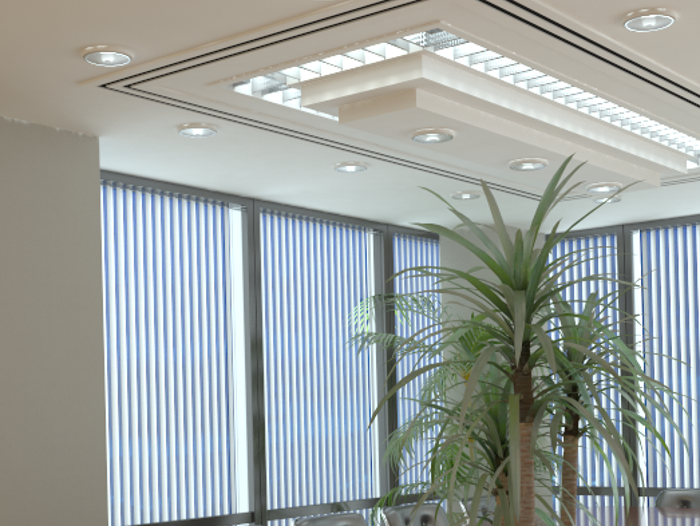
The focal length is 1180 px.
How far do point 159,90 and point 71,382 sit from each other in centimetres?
169

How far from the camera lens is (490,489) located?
2.87m

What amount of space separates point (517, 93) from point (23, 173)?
2.60 meters

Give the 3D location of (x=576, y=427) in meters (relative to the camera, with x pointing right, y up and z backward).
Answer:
(0.58, -0.42, -2.97)

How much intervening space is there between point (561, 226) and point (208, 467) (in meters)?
3.94

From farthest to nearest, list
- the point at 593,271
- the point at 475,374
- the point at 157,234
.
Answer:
the point at 593,271 → the point at 157,234 → the point at 475,374

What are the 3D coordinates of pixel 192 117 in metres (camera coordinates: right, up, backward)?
(-0.83, 0.76, -6.37)

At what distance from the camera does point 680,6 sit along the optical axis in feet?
15.9

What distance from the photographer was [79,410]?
6.42 meters

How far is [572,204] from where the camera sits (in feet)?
30.2

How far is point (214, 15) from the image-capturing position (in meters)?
4.84

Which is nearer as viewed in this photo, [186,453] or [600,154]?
[600,154]

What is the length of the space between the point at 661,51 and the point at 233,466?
4390mm

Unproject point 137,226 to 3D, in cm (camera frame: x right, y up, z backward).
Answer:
(-140, 23, -789)

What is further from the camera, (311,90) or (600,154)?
(600,154)

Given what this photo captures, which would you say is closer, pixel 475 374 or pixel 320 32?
pixel 475 374

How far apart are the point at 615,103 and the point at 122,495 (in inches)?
155

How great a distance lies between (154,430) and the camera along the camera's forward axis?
782 cm

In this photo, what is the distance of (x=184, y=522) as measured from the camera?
7.81m

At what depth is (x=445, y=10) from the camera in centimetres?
483

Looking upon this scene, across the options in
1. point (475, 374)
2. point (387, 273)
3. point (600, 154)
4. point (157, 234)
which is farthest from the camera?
point (387, 273)

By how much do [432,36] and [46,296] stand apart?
8.27 feet

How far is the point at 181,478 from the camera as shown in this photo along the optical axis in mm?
7941
